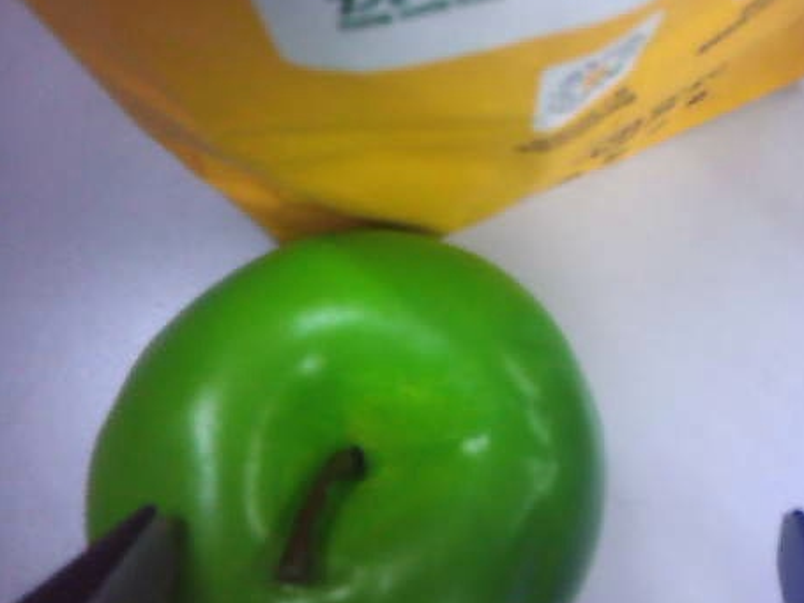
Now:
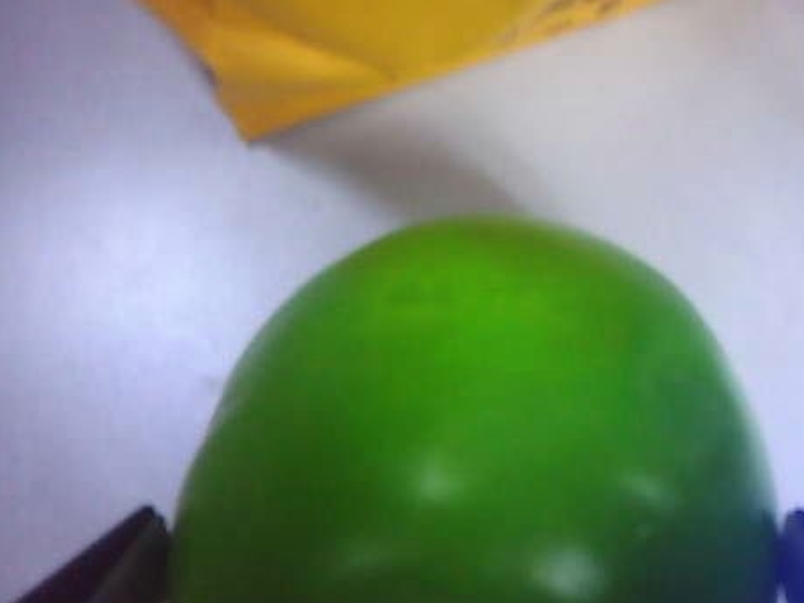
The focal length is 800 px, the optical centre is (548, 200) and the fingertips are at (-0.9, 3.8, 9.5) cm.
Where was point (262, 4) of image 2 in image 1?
[315, 188]
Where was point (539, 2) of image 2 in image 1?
[548, 175]
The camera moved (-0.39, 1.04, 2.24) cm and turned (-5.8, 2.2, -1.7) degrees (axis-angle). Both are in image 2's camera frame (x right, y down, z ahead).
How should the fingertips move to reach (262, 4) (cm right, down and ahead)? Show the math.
Match in image 1: (315, 188)
Lens distortion: small
Corrected for the turn = (315, 188) rotated by (5.8, -2.2, 1.7) degrees = (281, 98)
Parallax in y = 98 − 4 = 94 px
Pixels from centre = 98 − 200 = -102 px
Depth = (focal length × move down − pixels from centre × move ahead) / parallax = (800 × 1.04 − (-102) × 2.24) / 94 = (832 − (-228.48)) / 94 = 1060.48 / 94 = 11.3 cm
Right of the camera = (x − centre x) × depth / focal length = (262 − 548) × 11.3 / 800 = -4.0 cm
Down from the camera = (y − centre y) × depth / focal length = (4 − 200) × 11.3 / 800 = -2.8 cm
From the fingertips = (right, down, depth) − fingertips = (-4.0, -2.8, 11.3) − (-0.9, 3.8, 9.5) = (-3.1, -6.6, 1.8) cm
Between the fingers? no
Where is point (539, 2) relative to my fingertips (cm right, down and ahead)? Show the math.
Match in image 1: (548, 175)
Lens distortion: small
Corrected for the turn = (548, 175) rotated by (5.8, -2.2, 1.7) degrees = (519, 93)
Parallax in y = 93 − 2 = 91 px
Pixels from centre = 93 − 200 = -107 px
Depth = (focal length × move down − pixels from centre × move ahead) / parallax = (800 × 1.04 − (-107) × 2.24) / 91 = (832 − (-239.68)) / 91 = 1071.68 / 91 = 11.8 cm
Right of the camera = (x − centre x) × depth / focal length = (539 − 548) × 11.8 / 800 = -0.1 cm
Down from the camera = (y − centre y) × depth / focal length = (2 − 200) × 11.8 / 800 = -2.9 cm
From the fingertips = (right, down, depth) − fingertips = (-0.1, -2.9, 11.8) − (-0.9, 3.8, 9.5) = (0.8, -6.7, 2.3) cm
Between the fingers? no
